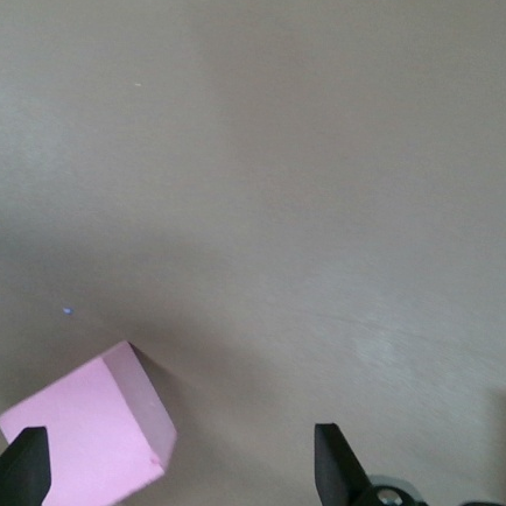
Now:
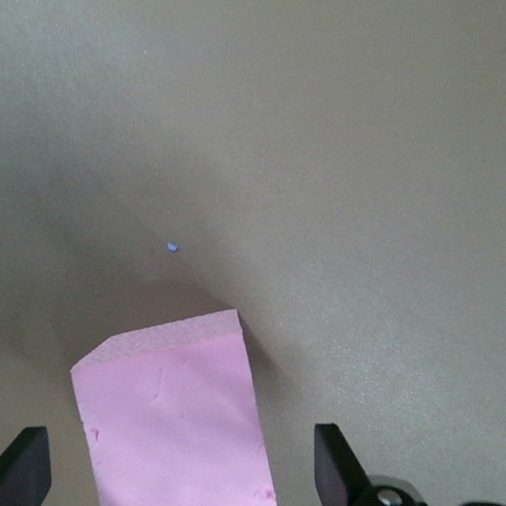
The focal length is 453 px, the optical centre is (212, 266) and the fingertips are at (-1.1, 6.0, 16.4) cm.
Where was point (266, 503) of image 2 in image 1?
[154, 468]
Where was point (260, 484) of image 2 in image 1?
[146, 456]
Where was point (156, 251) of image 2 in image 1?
[57, 317]
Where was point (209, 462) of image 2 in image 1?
[107, 451]
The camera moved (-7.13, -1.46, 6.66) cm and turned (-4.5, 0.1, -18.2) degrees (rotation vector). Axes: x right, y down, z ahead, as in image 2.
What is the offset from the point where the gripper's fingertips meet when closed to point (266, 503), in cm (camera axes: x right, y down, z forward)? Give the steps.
In image 1: (154, 468)
Lens distortion: small
Without the rotation = (154, 468) rotated by (4.5, -0.1, 18.2) degrees = (102, 400)
Shift in x = 102 - 266 = -164 px
Pixels from centre = 102 - 212 = -110 px
Depth = (focal length * move right - pixels from centre * move ahead) / shift = (453 * (-7.13) - (-110) * 6.66) / (-164) = (-3229.89 - (-732.6)) / (-164) = -2497.29 / (-164) = 15.2 cm
Right of the camera = (x - centre x) * depth / focal length = (266 - 212) * 15.2 / 453 = 1.8 cm
Down from the camera = (y - centre y) * depth / focal length = (503 - 266) * 15.2 / 453 = 8.0 cm
From the fingertips = (right, down, depth) - fingertips = (1.8, 8.0, 15.2) - (-1.1, 6.0, 16.4) = (2.9, 2.0, -1.2) cm
Would the fingertips close on that exact spot? no
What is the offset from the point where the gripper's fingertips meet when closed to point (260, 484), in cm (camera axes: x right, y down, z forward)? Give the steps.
In image 1: (146, 456)
Lens distortion: small
Without the rotation = (146, 456) rotated by (4.5, -0.1, 18.2) degrees = (98, 387)
Shift in x = 98 - 260 = -162 px
Pixels from centre = 98 - 212 = -114 px
Depth = (focal length * move right - pixels from centre * move ahead) / shift = (453 * (-7.13) - (-114) * 6.66) / (-162) = (-3229.89 - (-759.24)) / (-162) = -2470.65 / (-162) = 15.3 cm
Right of the camera = (x - centre x) * depth / focal length = (260 - 212) * 15.3 / 453 = 1.6 cm
Down from the camera = (y - centre y) * depth / focal length = (484 - 266) * 15.3 / 453 = 7.4 cm
From the fingertips = (right, down, depth) - fingertips = (1.6, 7.4, 15.3) - (-1.1, 6.0, 16.4) = (2.7, 1.4, -1.1) cm
Would the fingertips close on that exact spot? maybe
